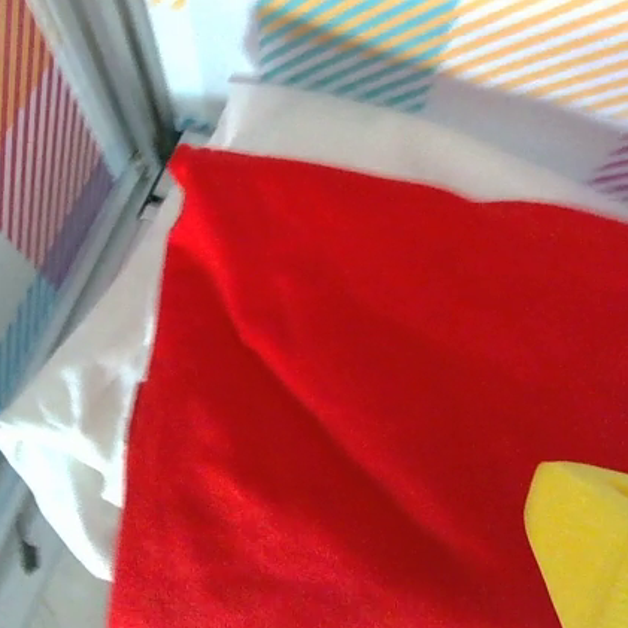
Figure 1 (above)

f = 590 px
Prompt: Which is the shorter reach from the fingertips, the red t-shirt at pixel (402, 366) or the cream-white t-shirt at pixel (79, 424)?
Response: the red t-shirt

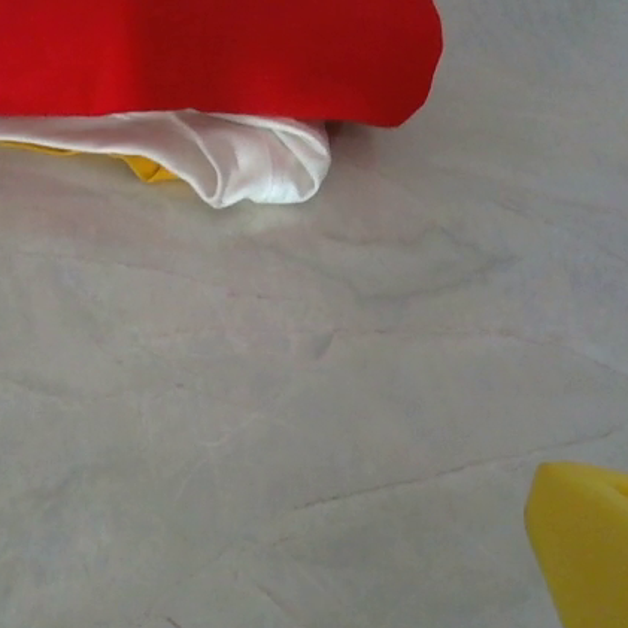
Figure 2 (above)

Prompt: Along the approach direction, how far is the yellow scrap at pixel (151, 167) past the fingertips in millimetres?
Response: 154 millimetres

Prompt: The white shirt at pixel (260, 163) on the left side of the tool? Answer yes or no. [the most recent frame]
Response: no

